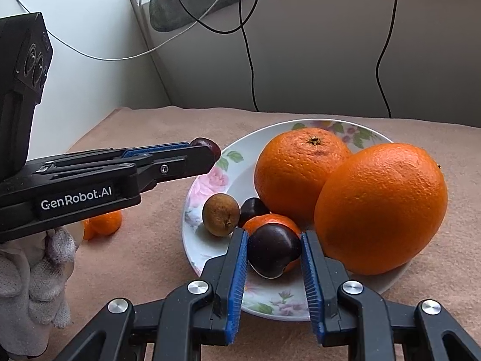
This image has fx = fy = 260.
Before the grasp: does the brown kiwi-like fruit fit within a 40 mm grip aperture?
Yes

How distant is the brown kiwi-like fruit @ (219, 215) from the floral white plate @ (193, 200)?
40 mm

